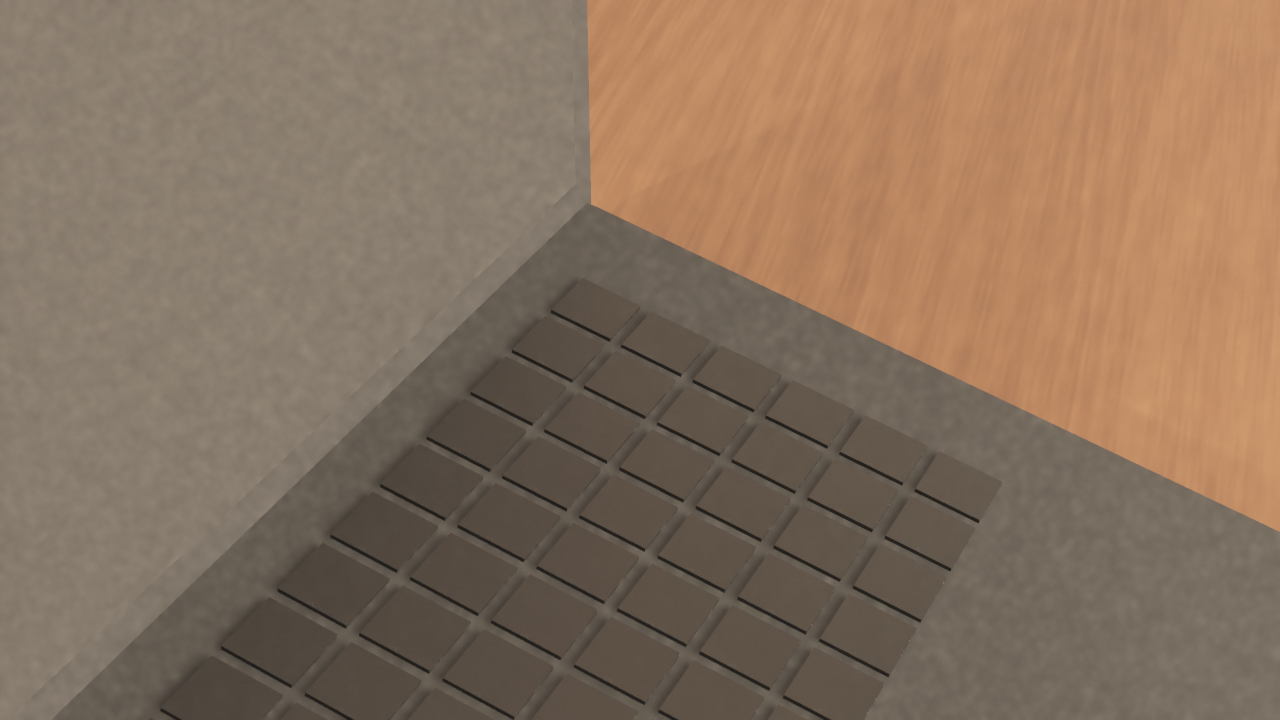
The distance from the camera to pixel x=1059, y=518 is 0.49 m.
Comparing pixel x=392, y=515 and pixel x=92, y=482, the smaller distance from the camera belongs to pixel x=92, y=482.
Judging by eye, pixel x=530, y=445 is 0.47 m from the camera.
The camera sees pixel x=565, y=125 at a depth of 0.53 m.
